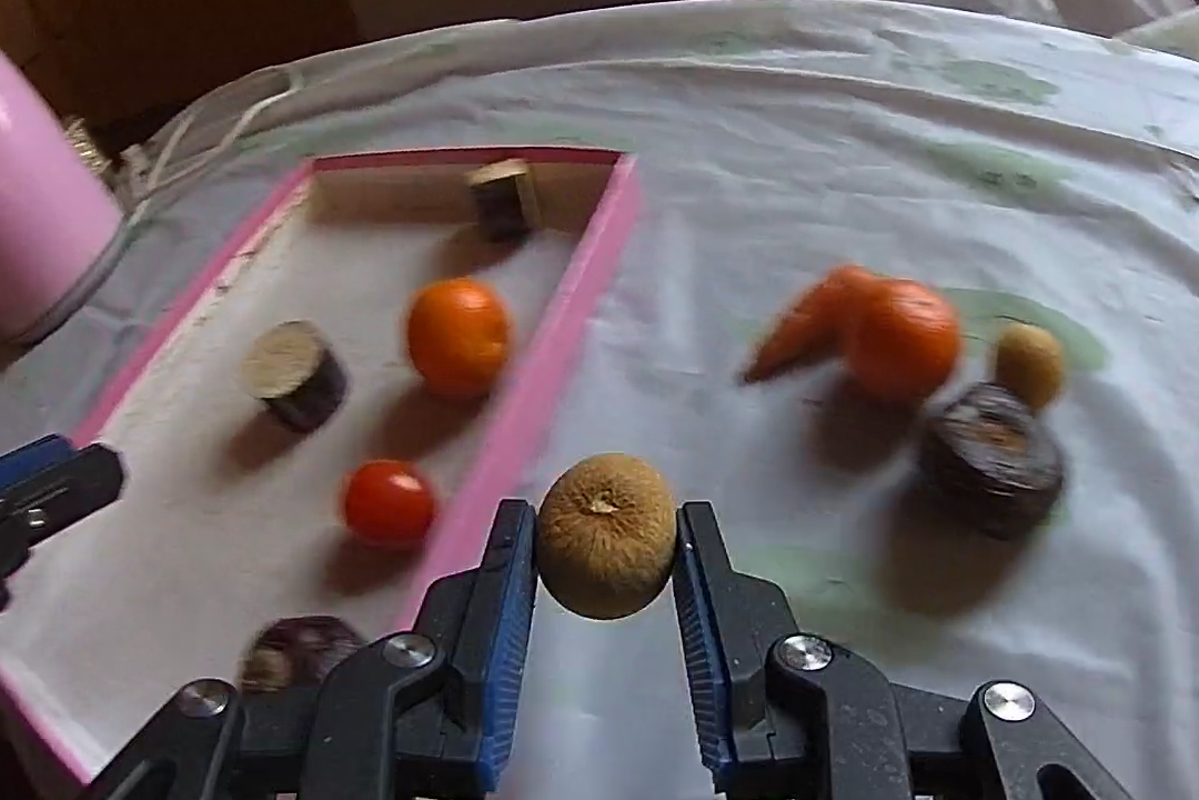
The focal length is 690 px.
> Swiping on a touchscreen showing this image from the carrot straight over to the small kiwi at x=1029, y=363, would the swipe go left or right?
A) left
B) right
B
> Suppose one were moved onto the camera's line of sight to the other, both keeping their distances. Which of the red tomato at x=388, y=502 or the brown kiwi at x=607, y=550 would do the blocking?
A) the brown kiwi
B) the red tomato
A
> Splitting the image down the middle and listing items per half, on which half's list, left or right, does the carrot appear?
A) right
B) left
A
> If you read the image row by row starting at the bottom edge, which of the brown kiwi at x=607, y=550 or the small kiwi at x=1029, y=363 comes up first?
A) the brown kiwi
B) the small kiwi
A
> If I crop a thin strip at a time from the left side, which of the red tomato at x=388, y=502 or the small kiwi at x=1029, y=363 stays in the picture longer?
A) the red tomato
B) the small kiwi
B
> Which is nearer the right edge of the frame, the brown kiwi at x=607, y=550 or the red tomato at x=388, y=502?
A) the red tomato
B) the brown kiwi
B
